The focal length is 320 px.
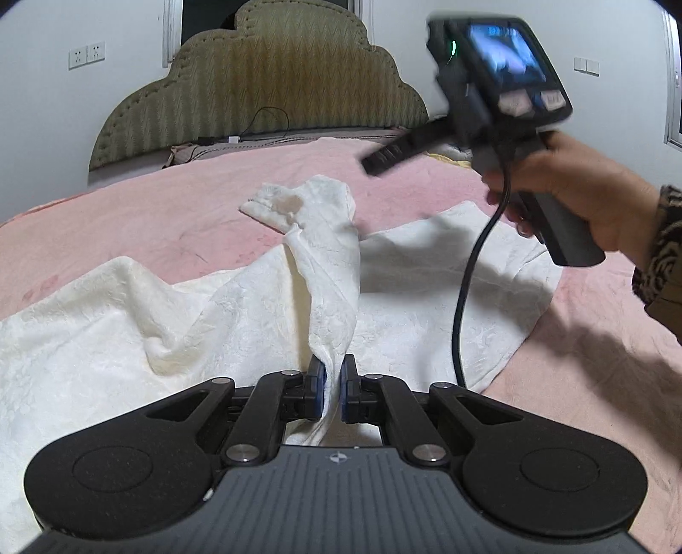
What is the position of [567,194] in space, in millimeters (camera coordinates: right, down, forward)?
(138, -55, 151)

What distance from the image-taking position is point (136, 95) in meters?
0.957

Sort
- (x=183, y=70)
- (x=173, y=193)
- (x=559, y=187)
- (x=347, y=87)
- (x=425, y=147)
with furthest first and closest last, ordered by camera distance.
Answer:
(x=347, y=87) > (x=183, y=70) > (x=173, y=193) > (x=425, y=147) > (x=559, y=187)

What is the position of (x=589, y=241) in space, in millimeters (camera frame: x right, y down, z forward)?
(165, -29, 161)

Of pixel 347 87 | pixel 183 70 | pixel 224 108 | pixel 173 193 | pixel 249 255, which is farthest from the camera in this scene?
pixel 347 87

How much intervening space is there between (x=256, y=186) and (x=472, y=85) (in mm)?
376

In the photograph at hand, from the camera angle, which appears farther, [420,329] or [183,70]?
[183,70]

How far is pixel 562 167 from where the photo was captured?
14.6 cm

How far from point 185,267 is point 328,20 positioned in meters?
1.719

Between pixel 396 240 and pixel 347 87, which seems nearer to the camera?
pixel 396 240

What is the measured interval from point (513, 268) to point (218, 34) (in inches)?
59.61

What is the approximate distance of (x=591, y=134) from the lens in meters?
1.161

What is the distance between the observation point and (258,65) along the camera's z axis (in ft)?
3.937

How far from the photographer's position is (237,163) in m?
0.610

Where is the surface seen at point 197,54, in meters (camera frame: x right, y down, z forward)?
(-0.616, -1.013, 1.019)

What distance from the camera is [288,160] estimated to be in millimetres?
617

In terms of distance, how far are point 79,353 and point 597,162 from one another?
33.4 centimetres

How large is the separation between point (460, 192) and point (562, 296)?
29.6cm

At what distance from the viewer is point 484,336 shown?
19.3 cm

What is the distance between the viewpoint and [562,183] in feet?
0.489

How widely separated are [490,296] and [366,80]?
178.0 cm

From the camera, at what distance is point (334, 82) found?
57.40 inches
